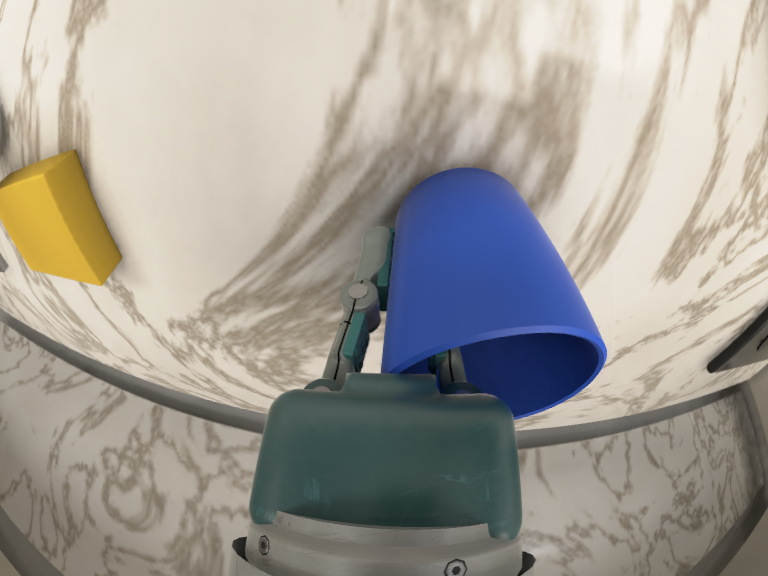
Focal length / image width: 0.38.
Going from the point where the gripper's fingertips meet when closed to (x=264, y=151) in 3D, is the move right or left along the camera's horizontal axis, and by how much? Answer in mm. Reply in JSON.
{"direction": "left", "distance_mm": 56}

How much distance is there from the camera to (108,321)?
230 mm

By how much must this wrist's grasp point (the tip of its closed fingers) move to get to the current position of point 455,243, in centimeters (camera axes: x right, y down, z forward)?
(1.3, 0.1, -4.3)

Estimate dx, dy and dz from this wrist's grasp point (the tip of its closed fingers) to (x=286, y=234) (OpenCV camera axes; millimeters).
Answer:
(-55, -14, 20)

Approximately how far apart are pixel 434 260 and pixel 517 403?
6.8cm

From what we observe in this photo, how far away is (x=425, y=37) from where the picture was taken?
72 millimetres

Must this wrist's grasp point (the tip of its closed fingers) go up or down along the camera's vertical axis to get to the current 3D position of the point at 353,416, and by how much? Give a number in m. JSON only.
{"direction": "down", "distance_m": 0.039}

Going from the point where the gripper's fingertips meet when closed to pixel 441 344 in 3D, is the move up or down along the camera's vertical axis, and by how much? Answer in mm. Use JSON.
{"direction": "down", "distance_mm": 24}

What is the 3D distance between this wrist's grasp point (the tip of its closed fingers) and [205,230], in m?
0.11

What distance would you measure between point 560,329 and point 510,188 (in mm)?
68

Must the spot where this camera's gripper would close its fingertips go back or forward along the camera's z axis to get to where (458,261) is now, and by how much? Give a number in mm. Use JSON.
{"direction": "back", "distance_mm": 48}

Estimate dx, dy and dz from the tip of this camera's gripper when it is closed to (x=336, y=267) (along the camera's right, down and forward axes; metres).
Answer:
(-0.031, 0.002, 0.036)

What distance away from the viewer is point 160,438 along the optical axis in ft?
1.41

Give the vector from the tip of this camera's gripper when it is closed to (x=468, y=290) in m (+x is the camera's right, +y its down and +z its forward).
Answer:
(0.013, 0.013, -0.056)

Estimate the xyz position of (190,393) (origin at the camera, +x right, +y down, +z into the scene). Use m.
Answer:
(-0.299, 0.163, 0.365)

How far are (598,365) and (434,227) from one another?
64mm

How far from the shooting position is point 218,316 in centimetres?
19.8

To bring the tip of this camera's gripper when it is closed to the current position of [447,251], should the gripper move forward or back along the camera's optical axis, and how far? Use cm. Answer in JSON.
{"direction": "back", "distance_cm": 4.4}

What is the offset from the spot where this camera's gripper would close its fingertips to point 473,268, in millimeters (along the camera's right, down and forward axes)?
(15, 8, -52)

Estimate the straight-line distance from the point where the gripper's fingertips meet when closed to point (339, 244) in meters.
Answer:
0.04
